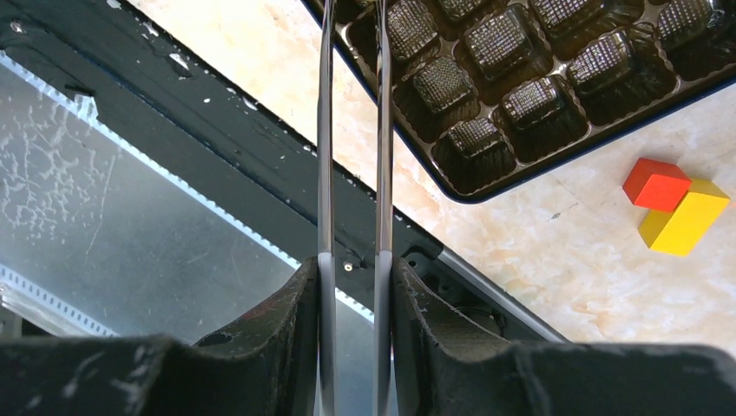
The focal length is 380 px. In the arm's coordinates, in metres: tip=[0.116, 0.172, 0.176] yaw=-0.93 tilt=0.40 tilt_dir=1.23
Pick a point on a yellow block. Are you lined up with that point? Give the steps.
Yellow block: at (673, 230)
Where the gripper would land: (411, 128)
Error right in the picture ≈ 0.189 m
Error up in the picture ≈ -0.048 m
Picture right, in the arm's axes = (cos(yaw), sin(yaw)) = (cos(-0.93), sin(-0.93)) = (0.598, -0.802)
Picture up, in the arm's axes = (-sin(yaw), cos(yaw)) = (0.802, 0.598)
Move = error right · picture right + error up · picture up = 0.189 · (0.598, -0.802) + (-0.048) · (0.802, 0.598) = (0.075, -0.180) m
Target = tip + move = (0.116, 0.172) + (0.075, -0.180) = (0.191, -0.008) m
Length of the move = √(0.075² + (-0.180)²) = 0.195 m
Lined up (within 0.02 m)? 0.195 ≥ 0.02, so no
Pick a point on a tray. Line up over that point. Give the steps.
Tray: at (532, 77)
Where the gripper would land: (411, 128)
Error right in the picture ≈ 0.070 m
Error up in the picture ≈ 0.051 m
Picture right, in the arm's axes = (cos(yaw), sin(yaw)) = (cos(-0.93), sin(-0.93)) = (0.598, -0.802)
Picture up, in the arm's axes = (-sin(yaw), cos(yaw)) = (0.802, 0.598)
Move = error right · picture right + error up · picture up = 0.070 · (0.598, -0.802) + 0.051 · (0.802, 0.598) = (0.083, -0.026) m
Target = tip + move = (0.116, 0.172) + (0.083, -0.026) = (0.199, 0.146) m
Length of the move = √(0.083² + (-0.026)²) = 0.087 m
Already lined up (within 0.02 m)? 0.087 ≥ 0.02, so no
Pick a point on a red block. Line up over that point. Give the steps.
Red block: at (658, 182)
Where the gripper would land: (411, 128)
Error right in the picture ≈ 0.166 m
Error up in the picture ≈ -0.014 m
Picture right, in the arm's axes = (cos(yaw), sin(yaw)) = (cos(-0.93), sin(-0.93)) = (0.598, -0.802)
Picture up, in the arm's axes = (-sin(yaw), cos(yaw)) = (0.802, 0.598)
Move = error right · picture right + error up · picture up = 0.166 · (0.598, -0.802) + (-0.014) · (0.802, 0.598) = (0.088, -0.142) m
Target = tip + move = (0.116, 0.172) + (0.088, -0.142) = (0.204, 0.030) m
Length of the move = √(0.088² + (-0.142)²) = 0.167 m
Already lined up (within 0.02 m)? 0.167 ≥ 0.02, so no
